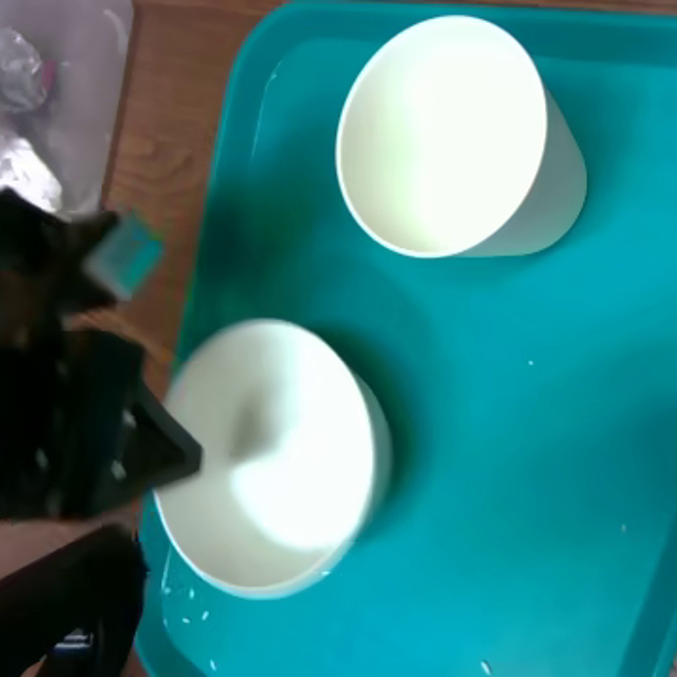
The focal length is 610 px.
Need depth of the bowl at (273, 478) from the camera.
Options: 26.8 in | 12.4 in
12.4 in

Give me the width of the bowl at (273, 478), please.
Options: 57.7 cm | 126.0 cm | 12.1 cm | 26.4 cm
12.1 cm

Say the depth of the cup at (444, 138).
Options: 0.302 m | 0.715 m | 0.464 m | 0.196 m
0.196 m

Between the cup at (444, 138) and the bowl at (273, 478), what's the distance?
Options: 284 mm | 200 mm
200 mm

